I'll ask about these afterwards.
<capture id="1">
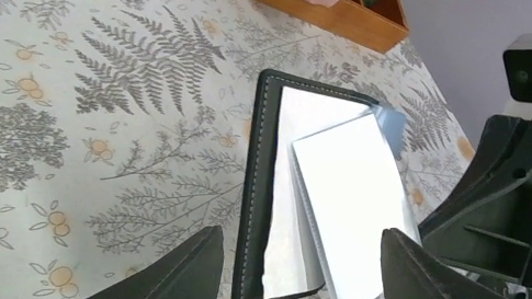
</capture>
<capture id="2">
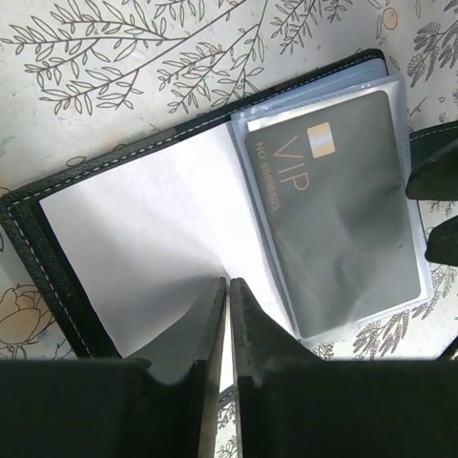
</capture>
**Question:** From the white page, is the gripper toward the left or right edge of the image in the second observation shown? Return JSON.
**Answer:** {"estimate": "right"}

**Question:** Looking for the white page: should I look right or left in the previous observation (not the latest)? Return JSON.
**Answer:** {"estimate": "right"}

